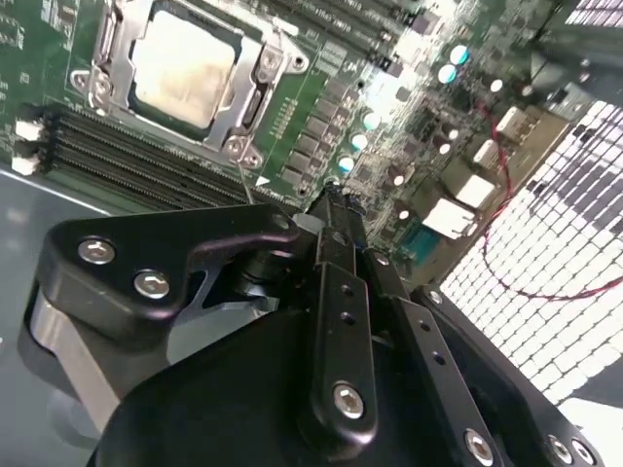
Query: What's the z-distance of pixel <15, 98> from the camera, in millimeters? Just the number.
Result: 195
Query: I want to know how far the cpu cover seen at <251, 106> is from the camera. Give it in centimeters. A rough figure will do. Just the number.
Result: 19
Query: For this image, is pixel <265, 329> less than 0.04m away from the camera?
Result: no
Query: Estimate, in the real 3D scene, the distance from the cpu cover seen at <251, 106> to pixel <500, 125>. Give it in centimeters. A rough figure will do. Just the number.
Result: 12
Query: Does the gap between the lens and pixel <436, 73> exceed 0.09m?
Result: yes
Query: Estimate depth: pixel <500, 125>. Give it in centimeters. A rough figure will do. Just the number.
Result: 19
